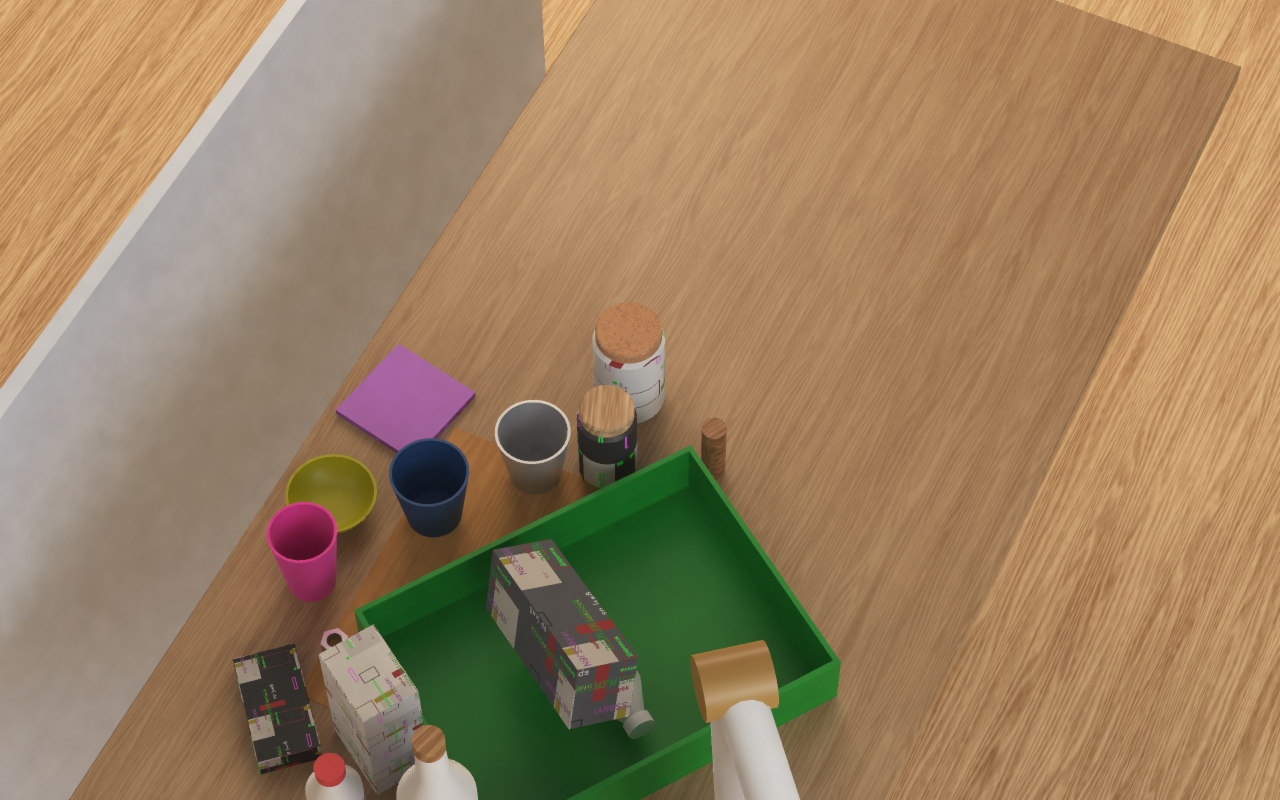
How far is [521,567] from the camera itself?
283.5 cm

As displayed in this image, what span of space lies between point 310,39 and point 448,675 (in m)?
0.793

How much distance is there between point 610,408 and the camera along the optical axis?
2957 millimetres

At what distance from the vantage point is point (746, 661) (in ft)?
8.050

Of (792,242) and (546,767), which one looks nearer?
(546,767)

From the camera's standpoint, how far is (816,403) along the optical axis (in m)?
3.111

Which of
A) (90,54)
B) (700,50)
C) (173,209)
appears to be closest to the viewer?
(173,209)

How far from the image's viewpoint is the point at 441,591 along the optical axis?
2.940 meters

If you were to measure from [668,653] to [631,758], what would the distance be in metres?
0.127

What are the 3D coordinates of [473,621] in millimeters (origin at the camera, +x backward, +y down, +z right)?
(-2960, 233, -175)

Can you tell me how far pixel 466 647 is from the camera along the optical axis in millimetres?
2943

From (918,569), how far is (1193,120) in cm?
70.5

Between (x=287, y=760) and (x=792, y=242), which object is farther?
(x=792, y=242)

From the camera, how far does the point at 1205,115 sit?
3.330 m

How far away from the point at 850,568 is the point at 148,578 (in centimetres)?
91.8

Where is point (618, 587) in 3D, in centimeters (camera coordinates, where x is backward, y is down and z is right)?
(-298.1, 19.8, -2.3)

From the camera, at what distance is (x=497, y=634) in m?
2.951
